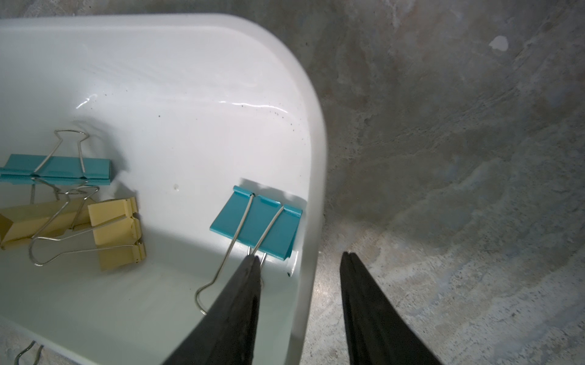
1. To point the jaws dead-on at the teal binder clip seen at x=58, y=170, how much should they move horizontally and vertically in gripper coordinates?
193 millimetres to the left, 21 millimetres up
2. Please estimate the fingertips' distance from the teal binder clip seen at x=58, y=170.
214 millimetres
